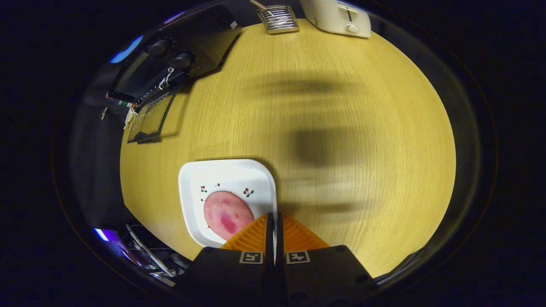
Where along the depth axis is the white rounded-square plate at 226,179, counting from the camera? Answer: Roughly 167 mm from the viewpoint.
From this vantage point, how far off is the round yellow wood-grain table at 341,106? Answer: That's 140 mm.
How much is the distance from the spot at pixel 270,140 to the white rounded-square plate at 226,179? Answer: That's roughly 79 mm.
Estimate how far the round yellow wood-grain table at 341,106 lies from the spot at pixel 358,69 in the physical scene. Answer: Approximately 85 mm.
farther from camera: the spot at pixel 375,95 than the spot at pixel 235,97? Answer: no
Range to the spot at pixel 290,130? Answer: It's about 156 mm away.
